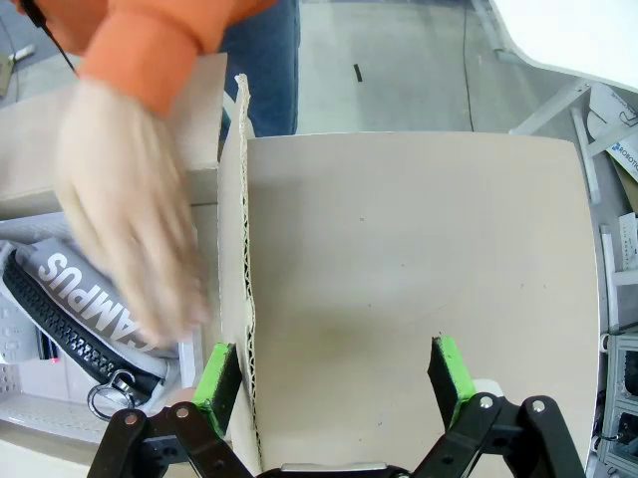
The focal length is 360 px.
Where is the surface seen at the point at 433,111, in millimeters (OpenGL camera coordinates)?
(433, 510, -1271)

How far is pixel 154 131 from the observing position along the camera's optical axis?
8.92 inches

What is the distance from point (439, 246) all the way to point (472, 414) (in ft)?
0.927

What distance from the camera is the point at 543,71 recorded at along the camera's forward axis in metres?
1.324

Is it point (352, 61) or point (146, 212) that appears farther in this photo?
point (352, 61)

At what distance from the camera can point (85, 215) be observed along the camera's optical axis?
0.713 feet

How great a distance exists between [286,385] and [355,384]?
6.7 cm

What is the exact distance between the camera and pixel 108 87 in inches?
7.94

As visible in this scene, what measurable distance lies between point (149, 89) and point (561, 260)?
1.453 feet

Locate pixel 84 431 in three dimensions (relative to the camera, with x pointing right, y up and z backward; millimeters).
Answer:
(-241, -192, -281)

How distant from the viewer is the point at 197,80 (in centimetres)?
29.0

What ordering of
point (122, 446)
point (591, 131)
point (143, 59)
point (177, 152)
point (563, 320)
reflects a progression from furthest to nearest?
point (591, 131), point (563, 320), point (177, 152), point (143, 59), point (122, 446)

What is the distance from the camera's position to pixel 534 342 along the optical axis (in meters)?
0.343

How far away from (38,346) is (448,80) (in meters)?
1.508

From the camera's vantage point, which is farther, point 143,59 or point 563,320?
point 563,320

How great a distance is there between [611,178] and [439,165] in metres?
1.425

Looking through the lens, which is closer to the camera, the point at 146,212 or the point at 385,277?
the point at 146,212

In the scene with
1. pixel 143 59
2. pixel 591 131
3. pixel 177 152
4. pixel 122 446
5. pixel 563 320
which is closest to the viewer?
pixel 122 446

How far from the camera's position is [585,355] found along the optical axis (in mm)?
341

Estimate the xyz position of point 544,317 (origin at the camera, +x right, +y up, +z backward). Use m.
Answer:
(0.253, -0.081, -0.347)

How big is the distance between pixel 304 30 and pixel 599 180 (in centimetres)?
139.5

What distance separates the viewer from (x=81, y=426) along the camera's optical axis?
0.936ft

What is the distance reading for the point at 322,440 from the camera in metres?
0.326
